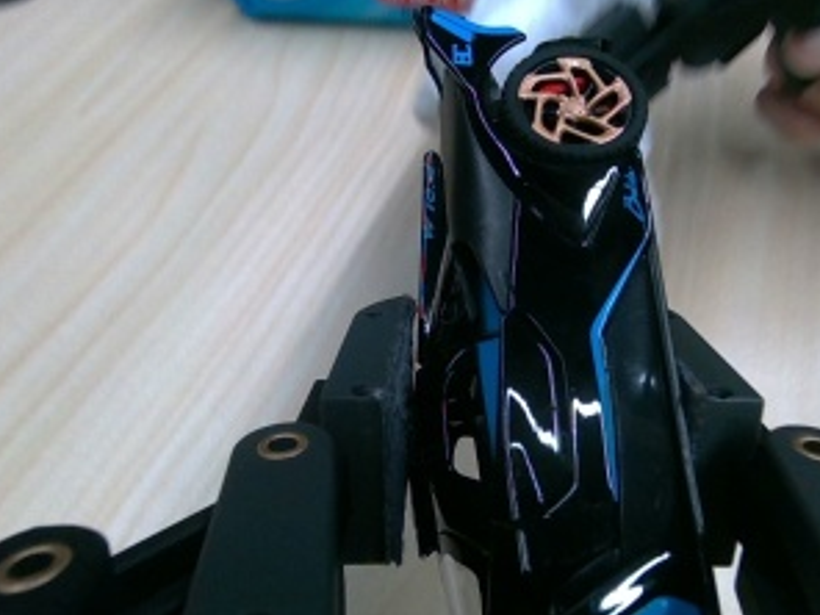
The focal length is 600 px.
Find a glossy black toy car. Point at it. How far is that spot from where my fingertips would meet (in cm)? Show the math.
Where the fingertips would meet: at (511, 345), depth ≈ 11.4 cm
Glossy black toy car: at (569, 519), depth ≈ 6.6 cm
Forward = object depth − fingertip depth = 6.6 − 11.4 = -4.8 cm
Right of the fingertips ≈ 0.2 cm
Down from the fingertips ≈ 1.6 cm
Distance = √(forward² + right² + down²) = √((-4.8)² + 0.2² + 1.6²) = 5.1 cm
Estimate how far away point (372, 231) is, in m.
0.206
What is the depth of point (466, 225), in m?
0.078
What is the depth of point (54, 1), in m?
0.268
